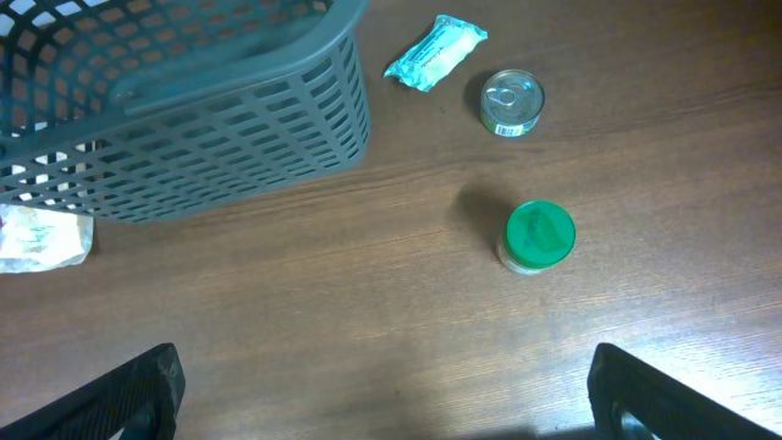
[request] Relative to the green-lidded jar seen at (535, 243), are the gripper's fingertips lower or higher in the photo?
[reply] The gripper's fingertips are lower in the photo.
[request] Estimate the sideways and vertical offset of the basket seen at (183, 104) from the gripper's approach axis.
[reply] In the gripper frame, pointing the fingers straight at the basket seen at (183, 104) calls for a shift of 128 millimetres to the left and 34 millimetres up.
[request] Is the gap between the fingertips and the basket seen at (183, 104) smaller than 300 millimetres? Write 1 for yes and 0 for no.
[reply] 1
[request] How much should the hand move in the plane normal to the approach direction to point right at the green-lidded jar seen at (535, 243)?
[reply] The gripper should go 142 millimetres to the right and 110 millimetres down.
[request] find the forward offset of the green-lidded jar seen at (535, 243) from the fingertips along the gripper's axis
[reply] I'd say 268 millimetres.
